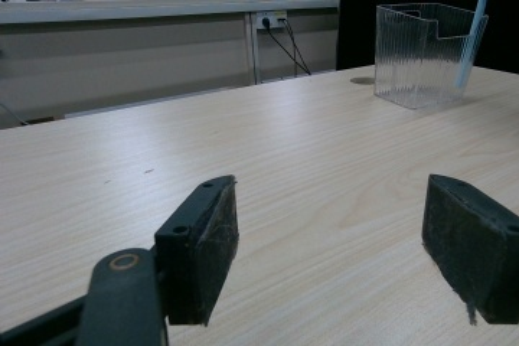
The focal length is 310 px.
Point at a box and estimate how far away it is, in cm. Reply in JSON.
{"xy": [424, 54], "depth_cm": 35.7}
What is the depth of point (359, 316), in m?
0.152
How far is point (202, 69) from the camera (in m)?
1.491
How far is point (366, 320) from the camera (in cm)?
15.0
